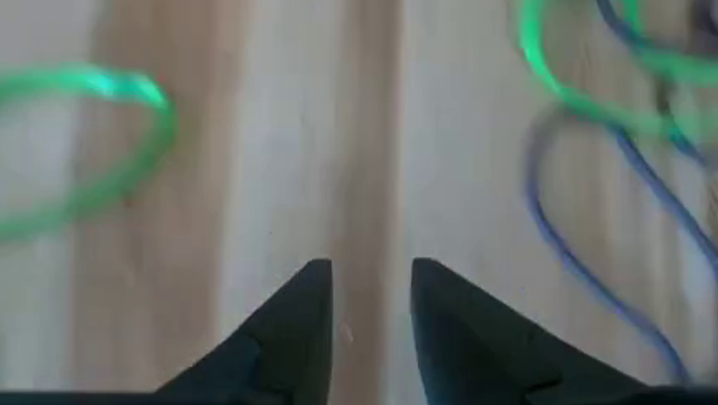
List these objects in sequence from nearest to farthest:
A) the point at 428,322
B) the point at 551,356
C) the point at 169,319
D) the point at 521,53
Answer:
the point at 551,356 < the point at 428,322 < the point at 169,319 < the point at 521,53

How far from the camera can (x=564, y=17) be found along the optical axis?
160 mm

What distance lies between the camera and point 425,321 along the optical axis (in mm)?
94

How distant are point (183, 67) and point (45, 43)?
0.128ft

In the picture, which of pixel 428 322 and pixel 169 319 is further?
pixel 169 319

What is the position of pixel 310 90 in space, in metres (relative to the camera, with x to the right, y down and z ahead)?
(-0.013, -0.031, 0.148)

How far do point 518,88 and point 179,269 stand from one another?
0.105m

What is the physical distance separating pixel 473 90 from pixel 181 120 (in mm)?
81

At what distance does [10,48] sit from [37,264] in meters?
0.061

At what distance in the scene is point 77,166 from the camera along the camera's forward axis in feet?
0.450

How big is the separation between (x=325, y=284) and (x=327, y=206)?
0.051 metres

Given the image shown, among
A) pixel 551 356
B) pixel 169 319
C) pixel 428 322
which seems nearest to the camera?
pixel 551 356

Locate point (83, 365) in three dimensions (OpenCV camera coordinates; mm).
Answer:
(-67, 40, 128)

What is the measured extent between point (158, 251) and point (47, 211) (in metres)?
0.031

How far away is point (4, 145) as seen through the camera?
5.36 inches

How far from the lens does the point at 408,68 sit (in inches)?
5.99

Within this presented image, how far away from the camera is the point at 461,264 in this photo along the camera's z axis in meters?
0.143

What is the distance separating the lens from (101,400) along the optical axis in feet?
0.112

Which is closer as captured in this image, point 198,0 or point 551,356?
point 551,356

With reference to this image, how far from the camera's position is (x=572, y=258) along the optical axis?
0.478 ft

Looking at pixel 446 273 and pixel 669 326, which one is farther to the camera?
pixel 669 326

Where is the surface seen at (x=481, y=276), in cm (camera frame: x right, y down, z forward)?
(3.2, 1.9, 14.3)

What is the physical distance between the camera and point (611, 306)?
144 mm
